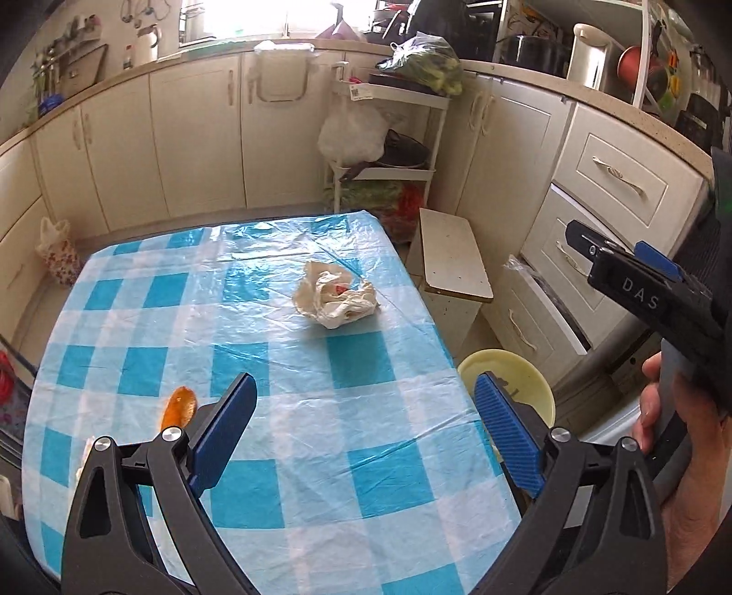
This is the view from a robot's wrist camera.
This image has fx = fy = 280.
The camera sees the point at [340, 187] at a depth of 0.88 m.
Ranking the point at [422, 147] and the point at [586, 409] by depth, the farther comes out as the point at [422, 147].
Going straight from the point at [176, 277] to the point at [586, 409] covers 1.13 m.
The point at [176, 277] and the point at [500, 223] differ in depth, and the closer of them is the point at [176, 277].
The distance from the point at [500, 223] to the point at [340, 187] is 0.52 m.
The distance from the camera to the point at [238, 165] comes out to 0.93 m.
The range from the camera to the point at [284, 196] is 1.09 m.
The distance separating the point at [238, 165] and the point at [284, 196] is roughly 0.24 m.
